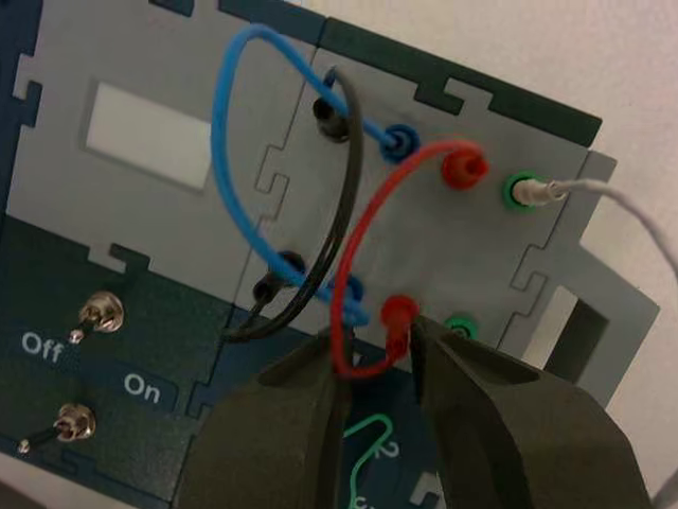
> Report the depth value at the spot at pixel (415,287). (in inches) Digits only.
6
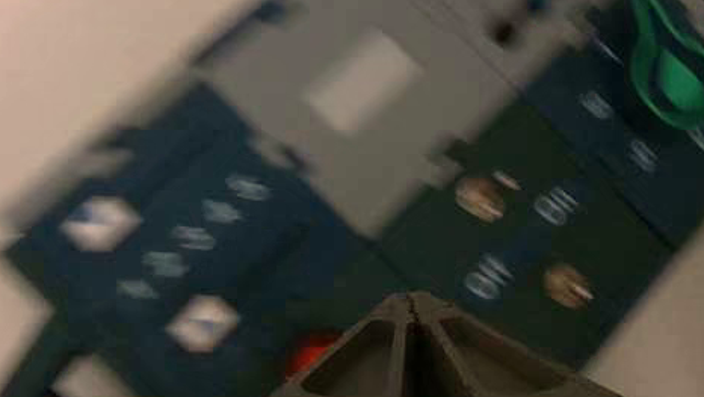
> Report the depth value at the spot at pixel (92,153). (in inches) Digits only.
11
